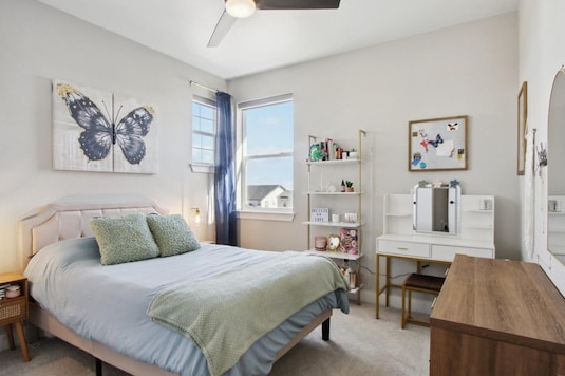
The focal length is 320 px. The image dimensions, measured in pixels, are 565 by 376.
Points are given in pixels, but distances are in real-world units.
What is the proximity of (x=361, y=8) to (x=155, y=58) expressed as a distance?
2289 millimetres

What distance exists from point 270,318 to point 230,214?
2704 millimetres

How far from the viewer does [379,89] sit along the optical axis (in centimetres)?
363

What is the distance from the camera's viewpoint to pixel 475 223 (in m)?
3.09

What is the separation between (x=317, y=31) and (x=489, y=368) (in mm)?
3097

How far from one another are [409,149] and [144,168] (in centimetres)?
283

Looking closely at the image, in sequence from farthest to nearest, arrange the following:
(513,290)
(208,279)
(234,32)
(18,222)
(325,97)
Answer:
(325,97) > (234,32) > (18,222) > (208,279) > (513,290)

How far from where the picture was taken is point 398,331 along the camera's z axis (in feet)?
9.52

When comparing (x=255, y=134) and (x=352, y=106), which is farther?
(x=255, y=134)

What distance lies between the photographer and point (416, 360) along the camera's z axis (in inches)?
94.3

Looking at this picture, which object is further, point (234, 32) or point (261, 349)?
point (234, 32)

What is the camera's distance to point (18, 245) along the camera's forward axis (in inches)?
98.5

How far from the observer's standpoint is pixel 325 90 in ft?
12.9

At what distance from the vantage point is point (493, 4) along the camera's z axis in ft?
9.53

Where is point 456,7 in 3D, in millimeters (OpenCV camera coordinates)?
(1532, -1588, 2946)

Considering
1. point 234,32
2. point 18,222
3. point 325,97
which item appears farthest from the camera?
point 325,97

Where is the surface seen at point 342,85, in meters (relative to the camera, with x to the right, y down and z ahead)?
(0.70, -1.20, 3.83)

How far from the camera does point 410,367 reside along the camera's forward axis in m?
2.31

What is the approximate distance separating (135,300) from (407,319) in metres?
2.45

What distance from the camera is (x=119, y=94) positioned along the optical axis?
10.7 ft

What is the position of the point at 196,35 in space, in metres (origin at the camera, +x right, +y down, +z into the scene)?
(-0.89, -1.57, 3.31)

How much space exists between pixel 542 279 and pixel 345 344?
58.9 inches
